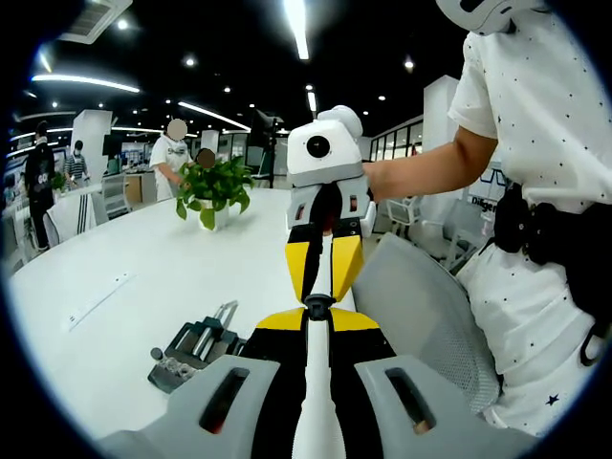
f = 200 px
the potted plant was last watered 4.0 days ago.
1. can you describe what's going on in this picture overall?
it's a wide fisheye view of an indoor office-like space with a dark ceiling and strip lights. a gripper points out over a big pale table, and someone on the right is reaching an arm toward a similar-looking device. a few other people are standing further back.
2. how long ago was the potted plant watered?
4.0 days ago
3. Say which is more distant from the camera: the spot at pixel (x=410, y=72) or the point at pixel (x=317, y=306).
spot at pixel (x=410, y=72)
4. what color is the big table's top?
white
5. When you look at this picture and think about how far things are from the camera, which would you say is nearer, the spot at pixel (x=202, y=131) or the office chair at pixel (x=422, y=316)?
office chair at pixel (x=422, y=316)
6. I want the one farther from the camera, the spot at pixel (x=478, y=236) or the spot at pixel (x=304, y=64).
spot at pixel (x=304, y=64)
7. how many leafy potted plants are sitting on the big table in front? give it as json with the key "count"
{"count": 1}
